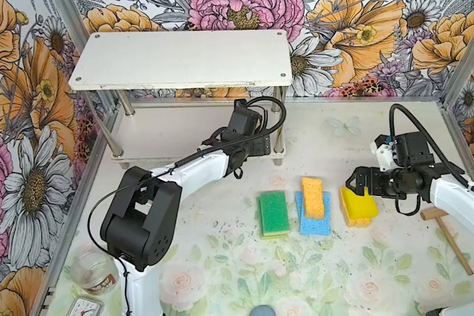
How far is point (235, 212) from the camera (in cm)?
96.9
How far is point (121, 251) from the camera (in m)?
0.53
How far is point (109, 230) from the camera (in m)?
0.52
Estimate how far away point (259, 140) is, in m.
0.90
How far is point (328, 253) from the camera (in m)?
0.90
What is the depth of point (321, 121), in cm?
119.8
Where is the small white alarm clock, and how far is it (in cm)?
(82, 313), 77.9 cm
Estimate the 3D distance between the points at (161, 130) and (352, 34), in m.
0.66
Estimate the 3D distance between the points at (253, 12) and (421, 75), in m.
0.62
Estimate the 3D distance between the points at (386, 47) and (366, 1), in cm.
18.0
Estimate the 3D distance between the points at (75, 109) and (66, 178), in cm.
20.5
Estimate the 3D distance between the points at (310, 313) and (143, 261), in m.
0.46
